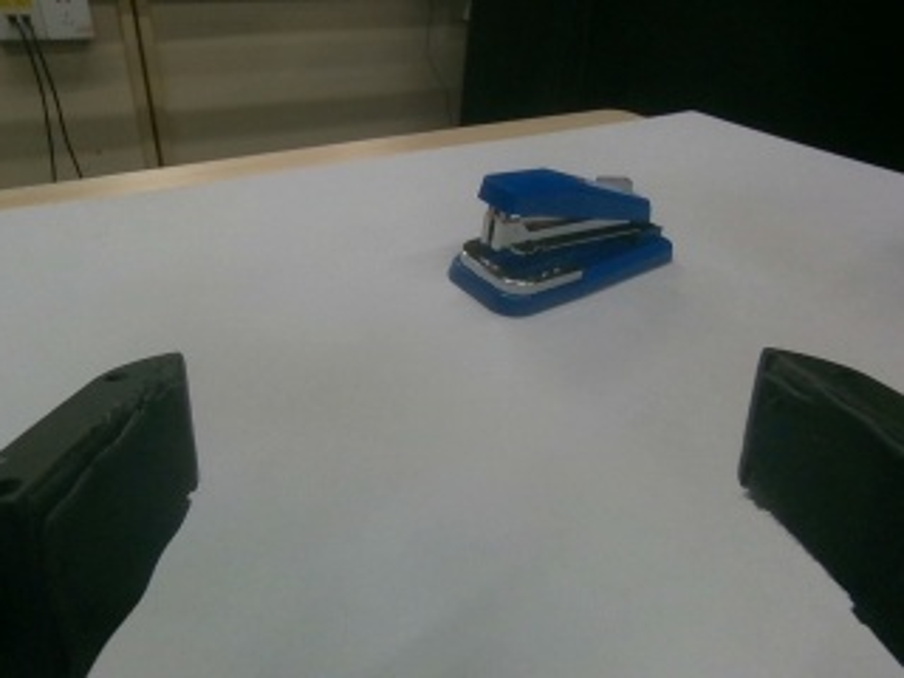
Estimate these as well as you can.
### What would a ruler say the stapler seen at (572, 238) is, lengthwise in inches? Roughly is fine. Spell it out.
Four inches

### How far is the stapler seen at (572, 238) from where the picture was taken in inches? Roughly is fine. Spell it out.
Thirteen inches

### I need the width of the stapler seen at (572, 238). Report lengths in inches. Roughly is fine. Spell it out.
Three inches

